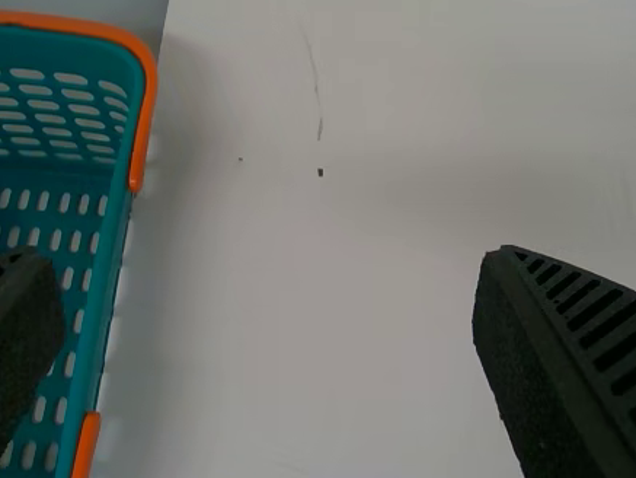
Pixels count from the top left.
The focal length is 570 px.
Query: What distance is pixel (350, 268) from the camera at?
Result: 0.386 m.
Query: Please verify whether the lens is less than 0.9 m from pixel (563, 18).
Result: Yes.
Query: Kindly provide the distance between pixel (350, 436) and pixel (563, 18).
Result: 0.379 m.
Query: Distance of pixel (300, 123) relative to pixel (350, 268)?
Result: 0.116 m.
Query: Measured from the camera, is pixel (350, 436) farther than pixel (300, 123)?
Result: No.
